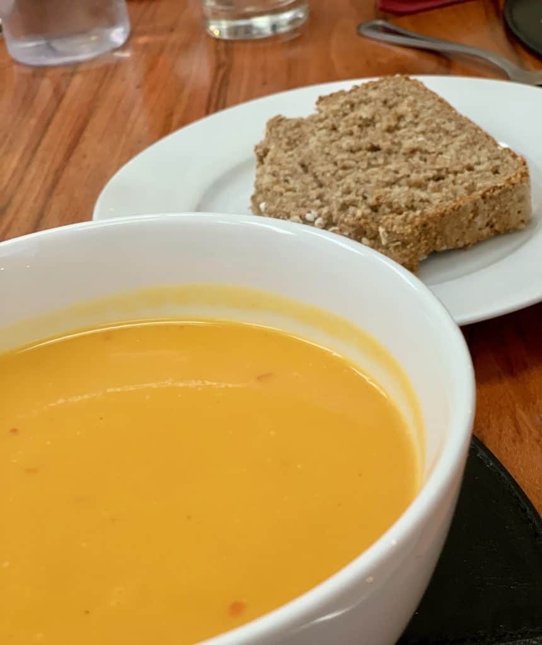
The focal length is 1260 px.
- The bread slice seen at (x=391, y=172) — depth? Give it in centimeters. Roughly is fine.
- Somewhere near 50cm.
- With the spot at (x=393, y=434) as zero, what's the depth of the spot at (x=317, y=128)? Give it in centimeters. Roughly is fine.
- Close to 18cm.
- Can you tell how far the spoon handle seen at (x=430, y=43) is from the camera? Give it in centimeters. Roughly is fine.
- 63cm, roughly.
- distance from the spoon handle seen at (x=430, y=43) to the spot at (x=393, y=434)? Give it in centimeters. Roughly is fine.
- ~32cm
- the depth at the spot at (x=59, y=382)? Give it in centimeters. Roughly is fine.
- Looks like 39cm.
